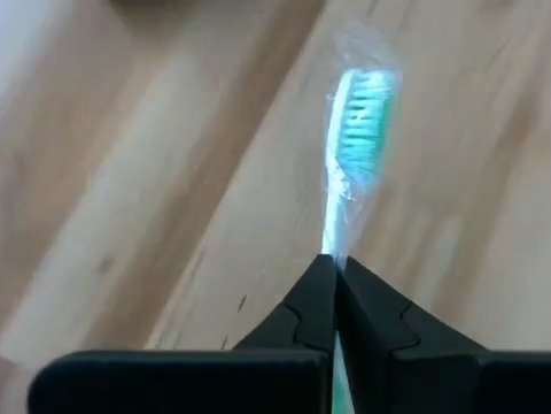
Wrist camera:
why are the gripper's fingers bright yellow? they're actually black, not yellow.
Relative to the camera, is the wrapped green toothbrush near column 358, row 115 farther off than point column 250, row 114? Yes or no? no
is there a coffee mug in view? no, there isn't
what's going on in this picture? a black gripper is at a toothbrush with green bristles in clear plastic wrap, above a wooden surface.
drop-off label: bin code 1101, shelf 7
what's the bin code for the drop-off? the bin code is 1101.
